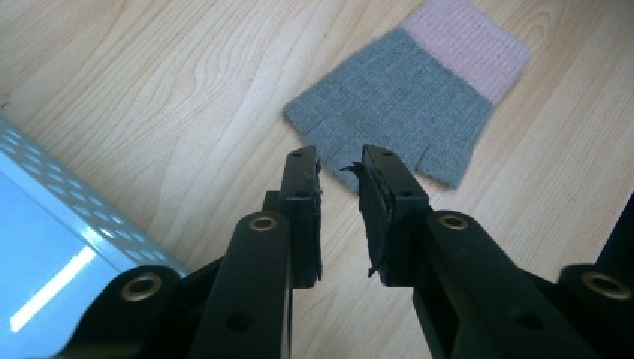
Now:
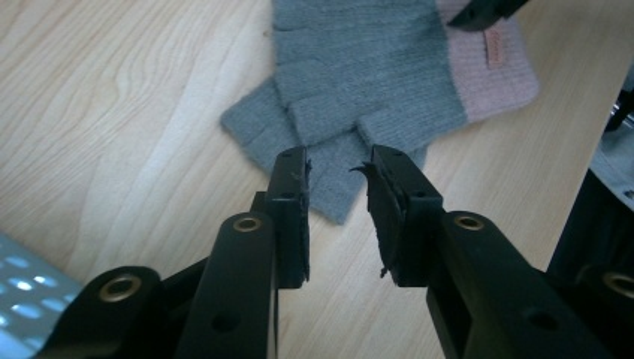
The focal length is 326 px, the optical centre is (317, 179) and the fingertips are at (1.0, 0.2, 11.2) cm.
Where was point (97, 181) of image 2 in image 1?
[176, 159]
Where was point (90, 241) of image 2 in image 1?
[168, 210]
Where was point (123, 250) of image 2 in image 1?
[194, 220]
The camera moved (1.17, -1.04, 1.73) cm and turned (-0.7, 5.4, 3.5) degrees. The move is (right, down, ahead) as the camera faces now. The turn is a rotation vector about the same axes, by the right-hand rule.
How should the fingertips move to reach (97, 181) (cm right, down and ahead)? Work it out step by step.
Match in image 1: (176, 159)
Lens distortion: small
With the camera's turn undone = (176, 159) rotated by (0.7, -5.4, -3.5) degrees = (137, 164)
Parallax in x = 137 - 97 = 40 px
Pixels from centre = 137 - 317 = -180 px
Depth = (focal length · move right - pixels from centre · move ahead) / parallax = (326 · 1.17 - (-180) · 1.73) / 40 = (381.42 - (-311.4)) / 40 = 692.82 / 40 = 17.3 cm
Right of the camera = (x - centre x) · depth / focal length = (97 - 317) · 17.3 / 326 = -11.7 cm
Down from the camera = (y - centre y) · depth / focal length = (181 - 179) · 17.3 / 326 = 0.1 cm
From the fingertips = (right, down, depth) - fingertips = (-11.7, 0.1, 17.3) - (1.0, 0.2, 11.2) = (-12.7, -0.1, 6.1) cm
Between the fingers? no
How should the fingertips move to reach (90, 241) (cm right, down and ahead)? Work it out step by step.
Match in image 1: (168, 210)
Lens distortion: small
With the camera's turn undone = (168, 210) rotated by (0.7, -5.4, -3.5) degrees = (132, 218)
Parallax in x = 132 - 90 = 42 px
Pixels from centre = 132 - 317 = -185 px
Depth = (focal length · move right - pixels from centre · move ahead) / parallax = (326 · 1.17 - (-185) · 1.73) / 42 = (381.42 - (-320.05)) / 42 = 701.47 / 42 = 16.7 cm
Right of the camera ≈ -11.8 cm
Down from the camera ≈ 3.2 cm
From the fingertips = (right, down, depth) - fingertips = (-11.8, 3.2, 16.7) - (1.0, 0.2, 11.2) = (-12.8, 3.0, 5.5) cm
Between the fingers? no
